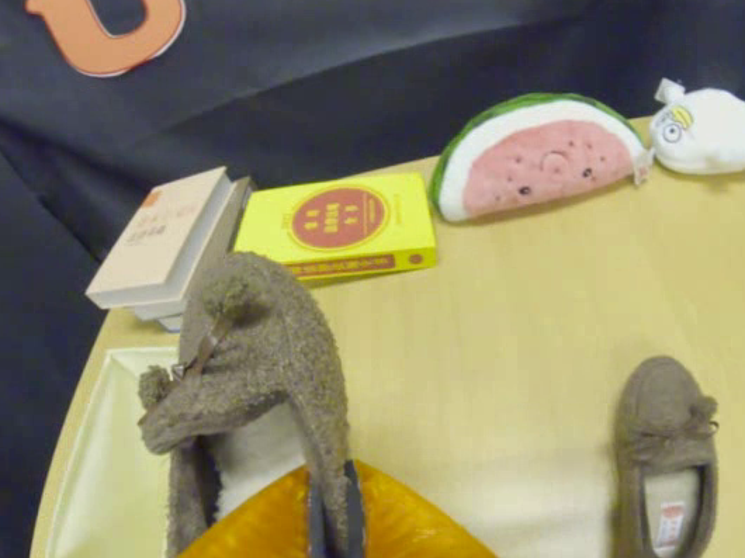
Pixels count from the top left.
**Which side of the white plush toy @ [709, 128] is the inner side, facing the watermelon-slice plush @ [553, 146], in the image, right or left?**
Left.

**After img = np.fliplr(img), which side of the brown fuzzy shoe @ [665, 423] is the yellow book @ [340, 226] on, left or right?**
Right.

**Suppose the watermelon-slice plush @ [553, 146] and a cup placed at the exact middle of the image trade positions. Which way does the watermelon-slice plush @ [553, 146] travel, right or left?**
Left.

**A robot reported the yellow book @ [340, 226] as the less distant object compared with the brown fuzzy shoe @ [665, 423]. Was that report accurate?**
No.

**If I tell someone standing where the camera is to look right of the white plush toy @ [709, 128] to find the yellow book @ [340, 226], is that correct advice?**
No.

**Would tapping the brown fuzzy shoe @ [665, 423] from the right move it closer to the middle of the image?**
Yes.

